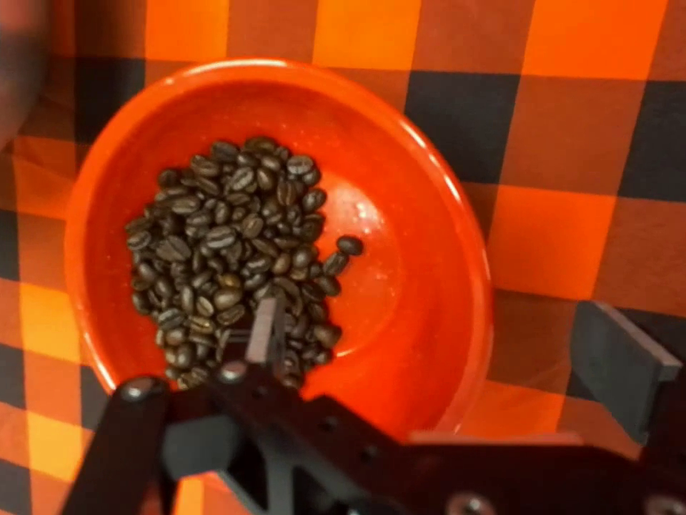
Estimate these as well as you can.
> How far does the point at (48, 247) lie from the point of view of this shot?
11.1 inches
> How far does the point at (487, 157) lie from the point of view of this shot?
8.1 inches
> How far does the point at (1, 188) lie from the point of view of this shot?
11.2 inches
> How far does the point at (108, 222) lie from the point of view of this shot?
8.6 inches
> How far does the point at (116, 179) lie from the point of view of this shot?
8.2 inches
